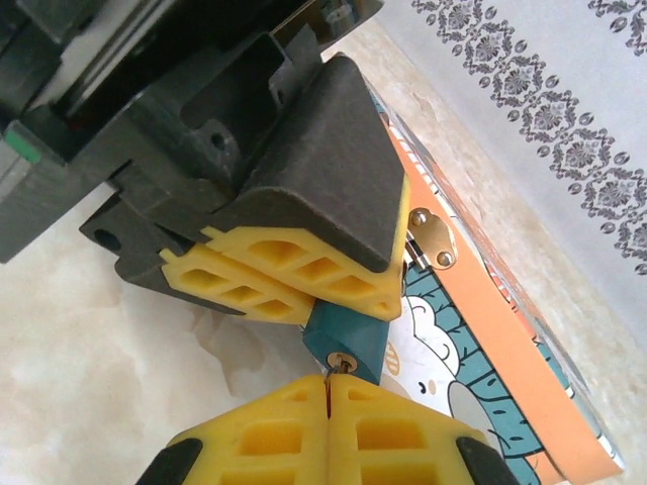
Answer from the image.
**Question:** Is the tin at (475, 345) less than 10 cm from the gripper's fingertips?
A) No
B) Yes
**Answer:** B)

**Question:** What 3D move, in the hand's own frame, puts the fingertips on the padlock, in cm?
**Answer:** 0.7 cm to the right; 0.5 cm up; 1.4 cm forward

